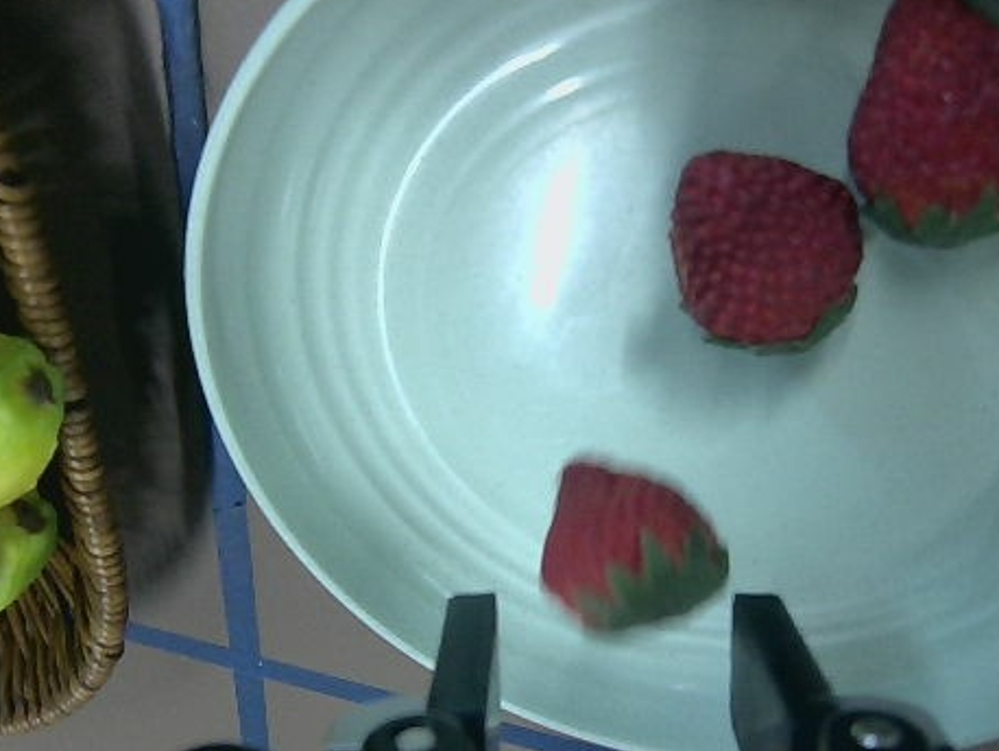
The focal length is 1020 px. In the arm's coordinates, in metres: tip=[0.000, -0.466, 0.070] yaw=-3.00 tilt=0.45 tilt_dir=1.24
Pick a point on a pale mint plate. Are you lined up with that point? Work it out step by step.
Pale mint plate: at (973, 490)
Where the gripper would land: (667, 423)
Error right in the image ≈ 0.061 m
Error up in the image ≈ -0.008 m
Image right, in the arm's axes = (cos(yaw), sin(yaw)) = (cos(-3.00), sin(-3.00)) = (-0.990, -0.141)
Image up, in the arm's axes = (-sin(yaw), cos(yaw)) = (0.141, -0.990)
Move = error right × image right + error up × image up = 0.061 × (-0.990, -0.141) + (-0.008) × (0.141, -0.990) = (-0.062, -0.001) m
New position = tip + move = (0.000, -0.466) + (-0.062, -0.001) = (-0.062, -0.467) m
Distance to move = √((-0.062)² + (-0.001)²) = 0.062 m
Lined up (within 0.02 m)? 0.062 ≥ 0.02, so no
